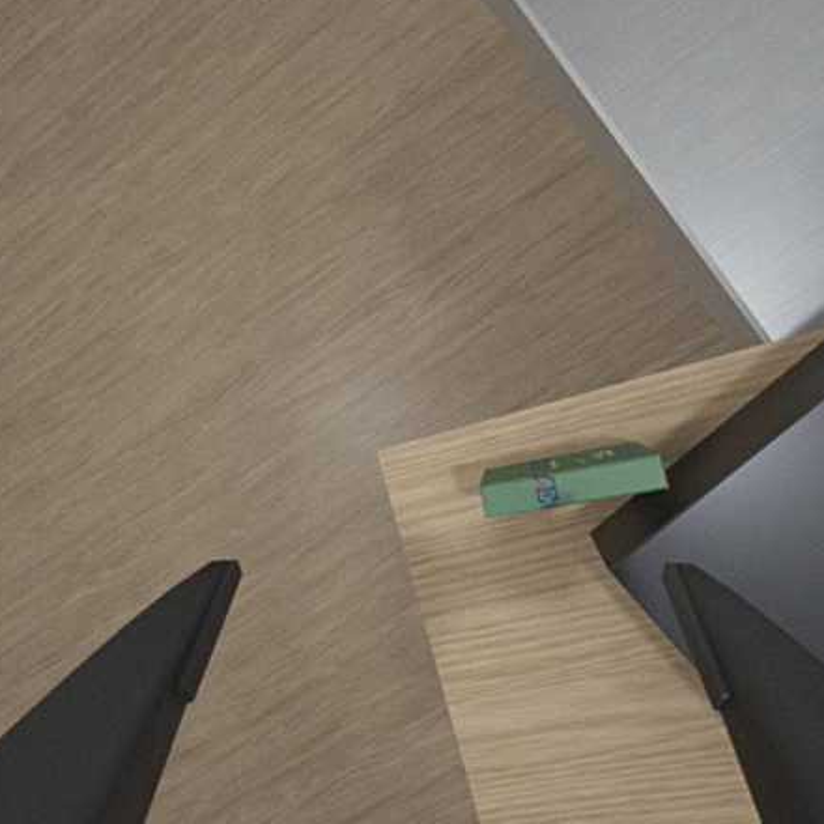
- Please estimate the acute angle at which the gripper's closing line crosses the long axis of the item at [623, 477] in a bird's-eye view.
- About 12°
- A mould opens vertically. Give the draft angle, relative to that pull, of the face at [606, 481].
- About 90°
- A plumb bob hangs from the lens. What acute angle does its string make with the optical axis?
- About 12°
